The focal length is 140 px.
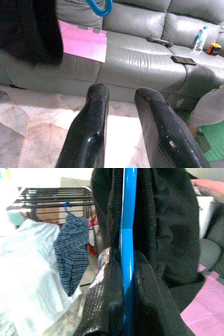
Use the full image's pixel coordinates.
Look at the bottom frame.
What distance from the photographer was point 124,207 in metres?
0.079

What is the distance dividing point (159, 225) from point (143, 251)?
26 mm

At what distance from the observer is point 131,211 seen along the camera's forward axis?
79mm

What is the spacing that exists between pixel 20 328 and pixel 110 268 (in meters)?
0.801

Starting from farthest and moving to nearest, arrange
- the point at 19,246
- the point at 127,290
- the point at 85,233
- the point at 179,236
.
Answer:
the point at 85,233 > the point at 19,246 > the point at 179,236 > the point at 127,290

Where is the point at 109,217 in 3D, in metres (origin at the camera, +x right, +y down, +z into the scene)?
(-0.002, -0.022, 0.094)

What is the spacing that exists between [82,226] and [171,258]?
0.731 m

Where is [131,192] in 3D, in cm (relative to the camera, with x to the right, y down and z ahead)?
(1.1, -3.1, 7.6)

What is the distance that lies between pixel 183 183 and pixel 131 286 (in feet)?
0.336

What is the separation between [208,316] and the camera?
563 millimetres

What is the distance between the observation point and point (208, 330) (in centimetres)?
51.5

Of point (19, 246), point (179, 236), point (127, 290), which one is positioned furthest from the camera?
point (19, 246)

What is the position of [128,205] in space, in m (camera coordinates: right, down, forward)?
(0.009, -0.025, 0.078)

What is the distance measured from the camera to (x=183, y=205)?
0.119 meters

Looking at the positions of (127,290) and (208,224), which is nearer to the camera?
(127,290)

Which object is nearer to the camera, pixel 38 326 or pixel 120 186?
pixel 120 186

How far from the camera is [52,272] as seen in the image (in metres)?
0.775

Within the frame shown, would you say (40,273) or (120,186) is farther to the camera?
(40,273)

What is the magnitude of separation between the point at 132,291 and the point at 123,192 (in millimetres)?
52

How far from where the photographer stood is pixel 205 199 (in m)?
0.799

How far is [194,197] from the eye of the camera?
0.412ft

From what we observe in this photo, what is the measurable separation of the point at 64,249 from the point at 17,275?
0.233 meters

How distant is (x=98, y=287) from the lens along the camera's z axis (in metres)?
0.061
